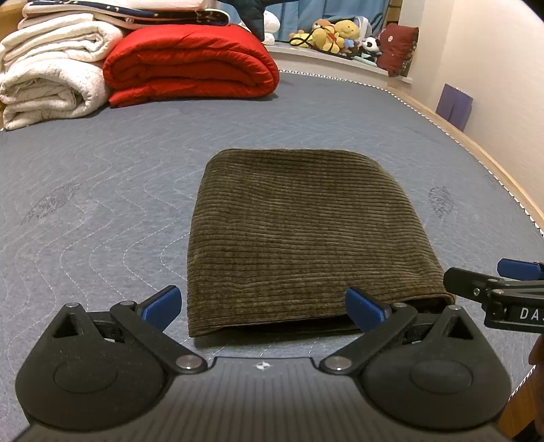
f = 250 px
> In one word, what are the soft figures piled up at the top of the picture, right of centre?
Toys
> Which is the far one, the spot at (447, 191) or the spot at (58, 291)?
The spot at (447, 191).
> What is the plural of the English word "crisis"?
Crises
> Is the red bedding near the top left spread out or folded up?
Folded up
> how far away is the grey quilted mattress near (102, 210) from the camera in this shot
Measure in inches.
13.8 inches.
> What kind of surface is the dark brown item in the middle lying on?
It is lying on a grey quilted surface that looks like a bed or mattress.
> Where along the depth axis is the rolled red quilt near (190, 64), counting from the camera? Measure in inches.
25.6 inches.
